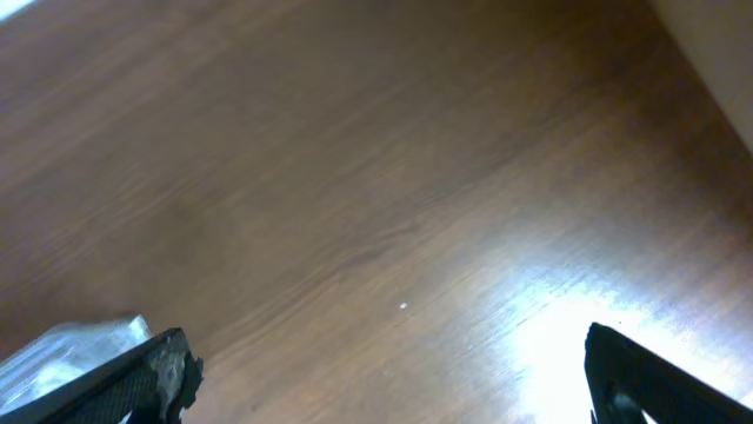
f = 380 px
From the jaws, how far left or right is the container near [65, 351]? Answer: The side offset from the fingertips to the container near [65, 351] works out to 0.24m left.
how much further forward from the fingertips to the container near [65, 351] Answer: For the fingertips to be even with the container near [65, 351], the arm must advance 0.15m.
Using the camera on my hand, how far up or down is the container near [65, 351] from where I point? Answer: The up/down move of the end effector in its own frame that lines it up with the container near [65, 351] is 0.15m down.
